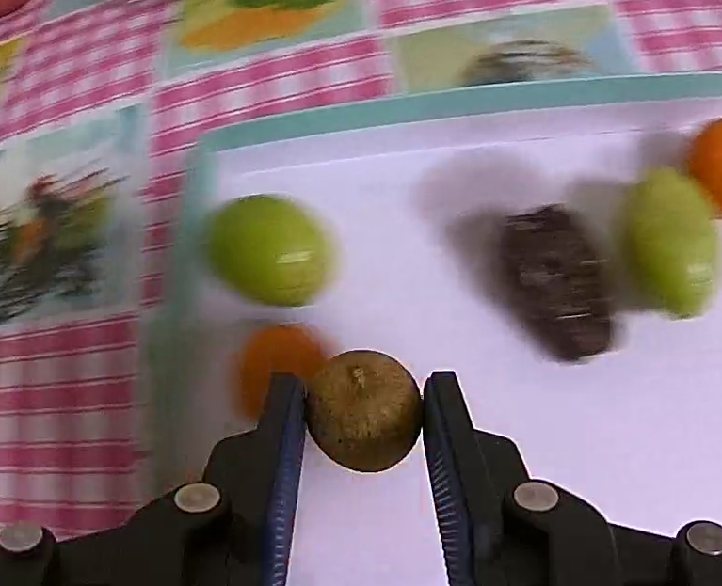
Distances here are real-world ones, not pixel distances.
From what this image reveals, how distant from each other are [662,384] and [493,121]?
0.405 feet

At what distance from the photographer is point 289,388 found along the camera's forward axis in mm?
114

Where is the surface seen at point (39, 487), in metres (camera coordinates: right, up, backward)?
(-0.136, -0.086, -0.210)

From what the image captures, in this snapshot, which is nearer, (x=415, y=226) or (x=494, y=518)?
(x=494, y=518)

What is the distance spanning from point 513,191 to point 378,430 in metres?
0.142

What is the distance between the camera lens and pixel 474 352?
201mm

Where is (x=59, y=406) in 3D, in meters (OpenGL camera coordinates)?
(-0.130, -0.052, -0.224)

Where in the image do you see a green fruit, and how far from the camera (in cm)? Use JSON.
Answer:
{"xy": [671, 242], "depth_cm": 16.9}

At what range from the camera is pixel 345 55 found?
264 mm

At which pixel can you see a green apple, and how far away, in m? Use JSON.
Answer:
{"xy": [271, 249], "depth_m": 0.193}

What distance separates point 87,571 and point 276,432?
0.042m

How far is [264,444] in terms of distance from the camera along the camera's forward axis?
9.6 centimetres

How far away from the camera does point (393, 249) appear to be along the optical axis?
0.733 feet

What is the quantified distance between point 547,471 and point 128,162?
23.6 centimetres

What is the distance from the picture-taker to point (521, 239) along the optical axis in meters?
0.183

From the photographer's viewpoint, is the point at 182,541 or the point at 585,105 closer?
the point at 182,541

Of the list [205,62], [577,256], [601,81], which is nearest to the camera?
[577,256]

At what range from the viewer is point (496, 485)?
0.281 feet

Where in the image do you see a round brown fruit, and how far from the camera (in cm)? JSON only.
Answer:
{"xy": [365, 409], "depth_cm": 11.5}

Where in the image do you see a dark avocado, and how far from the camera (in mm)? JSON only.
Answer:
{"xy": [558, 282], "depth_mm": 178}

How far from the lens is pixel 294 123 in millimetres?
228
